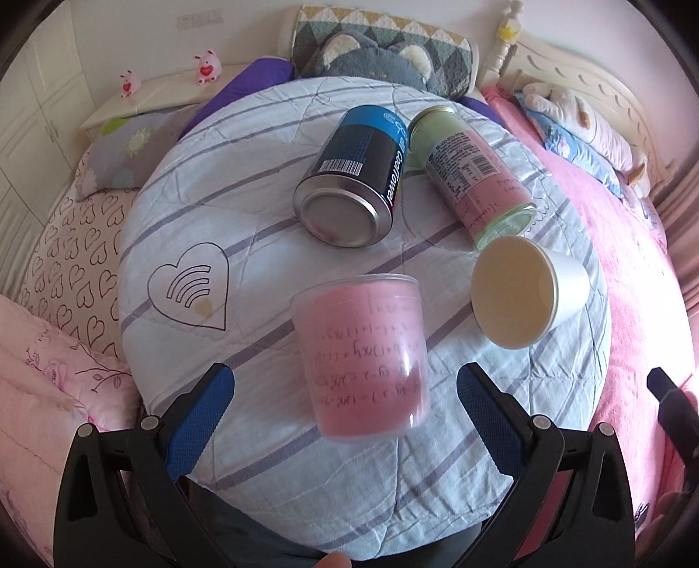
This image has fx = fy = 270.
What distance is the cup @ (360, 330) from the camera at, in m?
0.106
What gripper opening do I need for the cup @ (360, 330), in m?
0.056
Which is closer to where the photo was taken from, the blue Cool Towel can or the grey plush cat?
blue Cool Towel can
